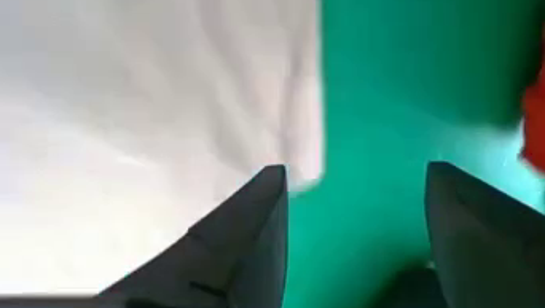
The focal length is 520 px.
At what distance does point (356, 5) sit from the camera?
0.622 feet

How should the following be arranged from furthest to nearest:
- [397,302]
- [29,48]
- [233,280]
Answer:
[397,302], [29,48], [233,280]

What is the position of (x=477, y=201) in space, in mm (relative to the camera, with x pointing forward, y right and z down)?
(83, 33, 8)

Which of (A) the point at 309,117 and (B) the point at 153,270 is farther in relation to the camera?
(A) the point at 309,117

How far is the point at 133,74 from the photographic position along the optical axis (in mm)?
168

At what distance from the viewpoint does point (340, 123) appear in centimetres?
21.5

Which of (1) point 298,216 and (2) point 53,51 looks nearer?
(2) point 53,51

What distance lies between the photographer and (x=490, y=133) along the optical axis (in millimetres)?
262

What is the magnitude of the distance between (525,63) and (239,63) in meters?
0.15

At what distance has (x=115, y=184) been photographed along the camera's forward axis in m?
0.19

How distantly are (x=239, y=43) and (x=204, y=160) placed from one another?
4.6 cm

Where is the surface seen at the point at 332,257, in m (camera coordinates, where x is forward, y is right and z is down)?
(0.256, 0.029, 0.050)

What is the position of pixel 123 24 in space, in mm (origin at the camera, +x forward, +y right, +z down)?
(159, -46, -40)

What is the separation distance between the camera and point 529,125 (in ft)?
0.81

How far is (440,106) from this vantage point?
0.24 m

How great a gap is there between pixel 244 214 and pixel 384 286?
22.7 centimetres

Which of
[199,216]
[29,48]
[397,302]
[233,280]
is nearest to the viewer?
[233,280]

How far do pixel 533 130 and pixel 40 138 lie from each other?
21.5 cm

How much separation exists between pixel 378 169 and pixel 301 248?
0.05 meters

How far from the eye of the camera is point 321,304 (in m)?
0.27

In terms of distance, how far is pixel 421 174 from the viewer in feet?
0.84

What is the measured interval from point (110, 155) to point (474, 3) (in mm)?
159

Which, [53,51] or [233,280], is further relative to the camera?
[53,51]
